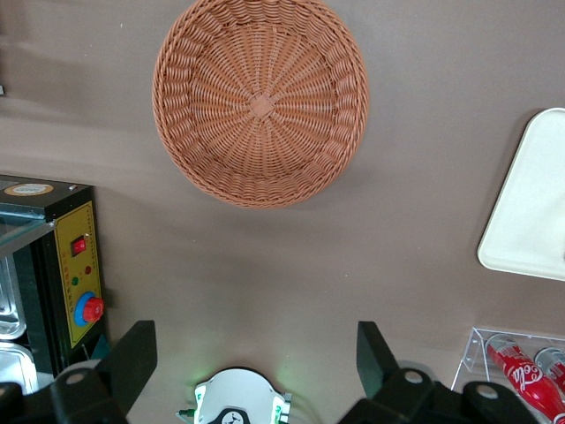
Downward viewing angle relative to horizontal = 69°
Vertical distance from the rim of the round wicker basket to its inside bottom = 0.045 metres
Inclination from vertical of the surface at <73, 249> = 1°
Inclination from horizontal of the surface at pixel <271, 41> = 3°
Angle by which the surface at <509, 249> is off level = 0°
